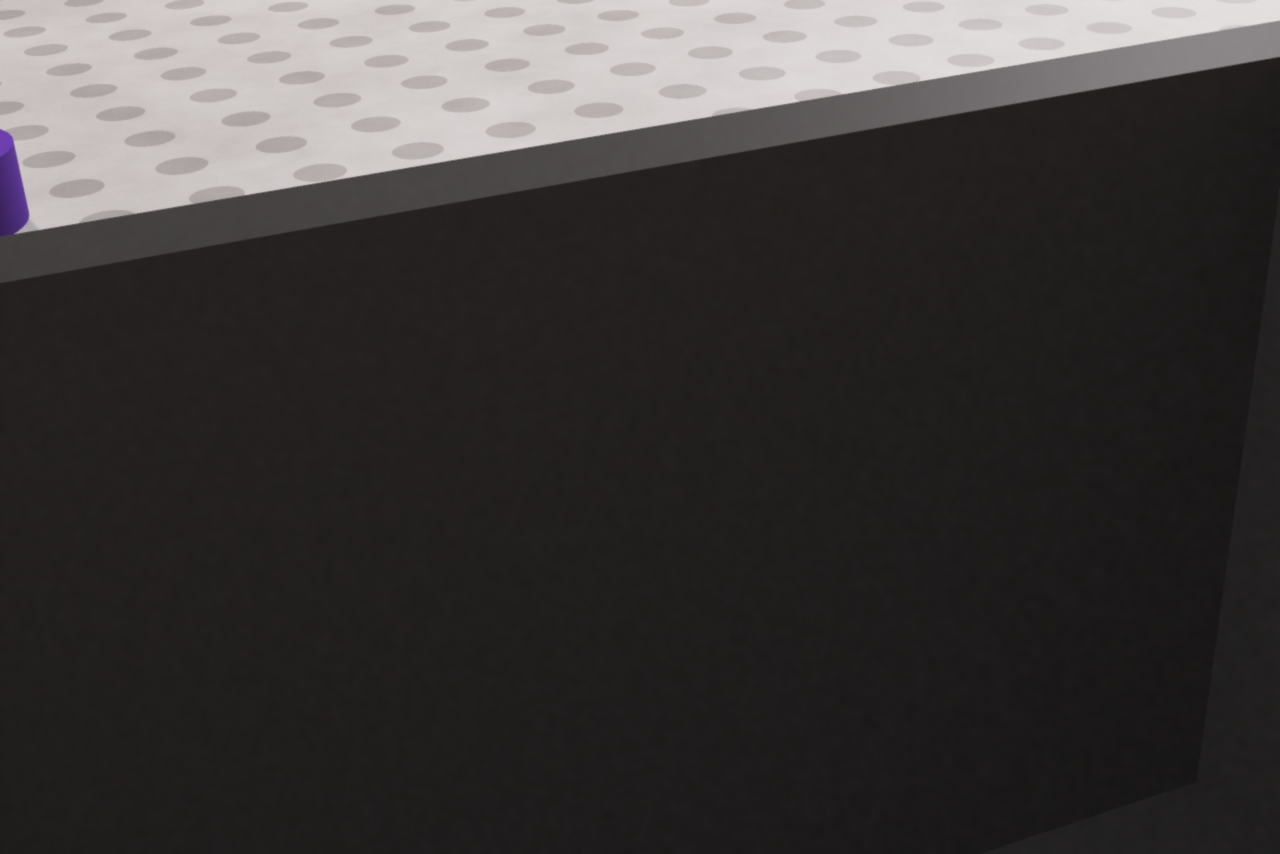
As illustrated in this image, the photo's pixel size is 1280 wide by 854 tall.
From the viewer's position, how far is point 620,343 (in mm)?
201

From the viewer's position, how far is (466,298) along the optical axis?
0.19 m

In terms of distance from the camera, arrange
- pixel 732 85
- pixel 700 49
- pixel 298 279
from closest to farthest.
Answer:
pixel 298 279
pixel 732 85
pixel 700 49

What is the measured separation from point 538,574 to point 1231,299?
0.331 feet

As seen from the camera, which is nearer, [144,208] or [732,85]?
[144,208]

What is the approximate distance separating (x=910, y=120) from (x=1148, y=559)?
0.271 feet

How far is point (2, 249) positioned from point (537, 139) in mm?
404

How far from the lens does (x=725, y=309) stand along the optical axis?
8.05 inches

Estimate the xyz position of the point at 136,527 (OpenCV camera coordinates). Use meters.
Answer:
(-0.054, 0.011, 0.188)

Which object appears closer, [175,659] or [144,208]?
[175,659]

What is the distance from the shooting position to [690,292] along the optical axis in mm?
202

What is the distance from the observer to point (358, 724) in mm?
210

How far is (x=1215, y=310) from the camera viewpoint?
0.23 metres

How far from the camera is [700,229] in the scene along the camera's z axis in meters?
0.20

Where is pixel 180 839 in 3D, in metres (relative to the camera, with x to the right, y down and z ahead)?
(-0.054, 0.049, 0.207)

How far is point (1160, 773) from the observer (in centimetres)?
27.1

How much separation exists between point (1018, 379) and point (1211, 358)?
31 mm

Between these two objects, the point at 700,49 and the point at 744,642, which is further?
the point at 700,49

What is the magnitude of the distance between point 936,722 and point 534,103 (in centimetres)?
40.0

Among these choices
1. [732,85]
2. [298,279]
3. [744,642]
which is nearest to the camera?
[298,279]

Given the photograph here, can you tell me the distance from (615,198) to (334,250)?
1.24 inches

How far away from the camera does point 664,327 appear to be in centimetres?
20.2

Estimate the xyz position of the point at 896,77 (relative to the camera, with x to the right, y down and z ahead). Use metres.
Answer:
(0.091, -0.124, 0.618)
